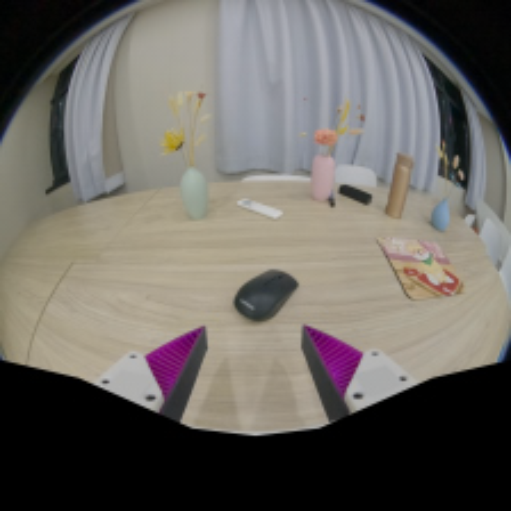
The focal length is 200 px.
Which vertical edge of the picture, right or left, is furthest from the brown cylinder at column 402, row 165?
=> Left.
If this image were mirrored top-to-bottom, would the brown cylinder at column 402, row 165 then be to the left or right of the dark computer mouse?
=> Right.
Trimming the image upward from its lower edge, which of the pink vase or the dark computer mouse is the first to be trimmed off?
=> The dark computer mouse.
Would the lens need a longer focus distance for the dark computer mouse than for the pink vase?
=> No.
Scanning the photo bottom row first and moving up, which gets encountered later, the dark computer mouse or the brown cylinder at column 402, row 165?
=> The brown cylinder.
